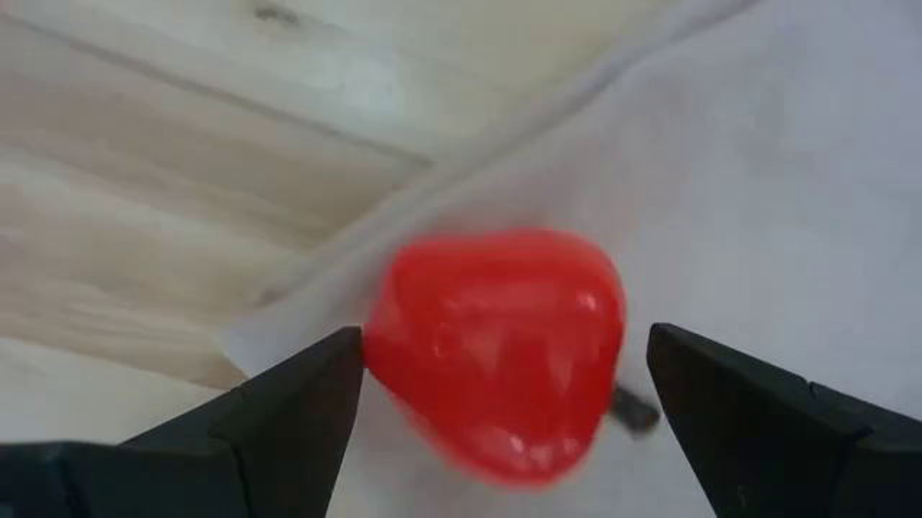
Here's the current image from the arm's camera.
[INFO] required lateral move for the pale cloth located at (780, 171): Right.
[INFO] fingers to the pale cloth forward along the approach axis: 4.7 centimeters.
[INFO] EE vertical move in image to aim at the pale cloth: Up.
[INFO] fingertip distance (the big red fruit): 1.4 centimeters.
